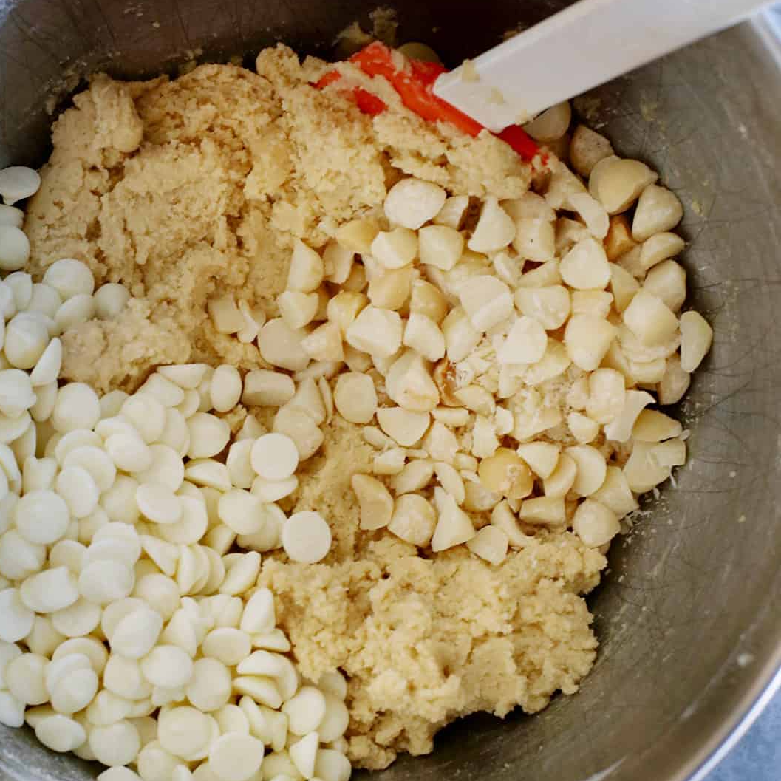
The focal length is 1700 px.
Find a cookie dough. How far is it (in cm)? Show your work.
Position in the image: (237, 232)
Edges: (157, 83), (485, 710)
Size in the image = √((485 - 157)² + (710 - 83)²) = 708 px
Real size ≈ 18.2 cm
Distance = focal length × real size / size in the image = 1700 × 18.2 / 708 = 43.7 cm
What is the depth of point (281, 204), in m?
0.442
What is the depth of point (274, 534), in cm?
44.0
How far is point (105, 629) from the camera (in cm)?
42.6
